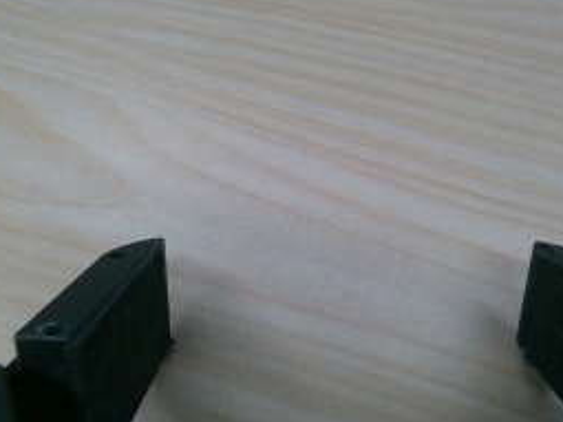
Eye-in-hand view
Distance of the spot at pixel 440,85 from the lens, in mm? about 141 mm
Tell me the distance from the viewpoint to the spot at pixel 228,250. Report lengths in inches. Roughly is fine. about 4 in
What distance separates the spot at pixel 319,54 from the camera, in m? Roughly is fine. about 0.15 m
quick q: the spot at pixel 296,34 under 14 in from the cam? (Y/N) Y
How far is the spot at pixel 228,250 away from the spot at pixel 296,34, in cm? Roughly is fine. about 8 cm
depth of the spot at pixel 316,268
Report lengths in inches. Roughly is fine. about 4 in
